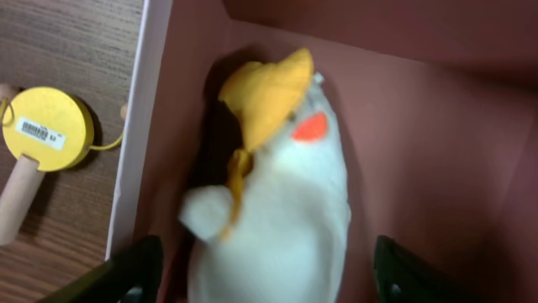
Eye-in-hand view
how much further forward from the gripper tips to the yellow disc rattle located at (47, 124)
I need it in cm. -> about 8.1 cm
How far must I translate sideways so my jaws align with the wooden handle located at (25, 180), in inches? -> 5.7 in left
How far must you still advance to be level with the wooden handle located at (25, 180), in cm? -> about 6.6 cm
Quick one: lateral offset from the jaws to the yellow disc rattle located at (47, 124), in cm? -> 13.2 cm left
